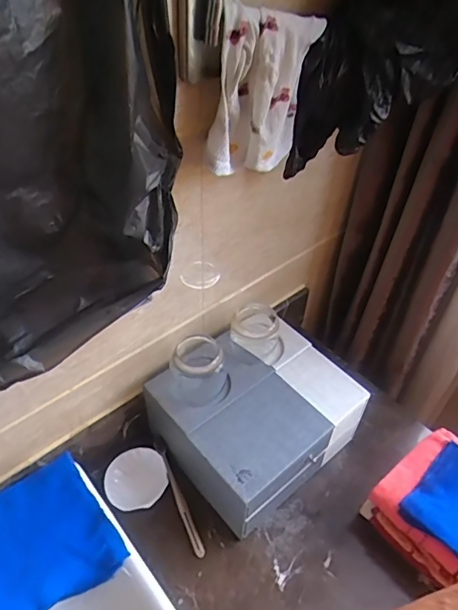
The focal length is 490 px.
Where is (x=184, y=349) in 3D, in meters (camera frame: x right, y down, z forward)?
(-0.061, 0.061, 0.666)

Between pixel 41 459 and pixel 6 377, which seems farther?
pixel 41 459

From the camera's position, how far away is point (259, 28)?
451 mm

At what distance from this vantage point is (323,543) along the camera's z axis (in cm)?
70.2

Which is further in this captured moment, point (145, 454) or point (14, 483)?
point (145, 454)

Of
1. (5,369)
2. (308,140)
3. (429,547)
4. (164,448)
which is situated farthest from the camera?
(164,448)

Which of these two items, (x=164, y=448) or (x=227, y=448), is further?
(x=164, y=448)

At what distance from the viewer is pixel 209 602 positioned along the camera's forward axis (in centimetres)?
64.1

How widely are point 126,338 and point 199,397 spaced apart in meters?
0.14

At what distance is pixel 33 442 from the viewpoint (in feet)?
2.15

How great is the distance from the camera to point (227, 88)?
1.549 ft

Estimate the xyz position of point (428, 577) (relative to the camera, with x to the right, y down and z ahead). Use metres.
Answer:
(0.265, 0.361, 0.648)

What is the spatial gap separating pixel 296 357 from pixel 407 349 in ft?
0.88

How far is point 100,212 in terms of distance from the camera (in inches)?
17.03

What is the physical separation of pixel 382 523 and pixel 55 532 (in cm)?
43.2

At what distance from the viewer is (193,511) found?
28.11 inches

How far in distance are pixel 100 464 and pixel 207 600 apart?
25.2 centimetres

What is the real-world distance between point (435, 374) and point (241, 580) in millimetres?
523

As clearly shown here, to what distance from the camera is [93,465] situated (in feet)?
2.48

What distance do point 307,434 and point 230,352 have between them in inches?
6.76

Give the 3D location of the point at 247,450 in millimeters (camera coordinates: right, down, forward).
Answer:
(25, 195, 654)

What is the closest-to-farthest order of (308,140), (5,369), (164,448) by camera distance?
1. (5,369)
2. (308,140)
3. (164,448)

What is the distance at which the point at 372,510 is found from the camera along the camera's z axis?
69.3 centimetres
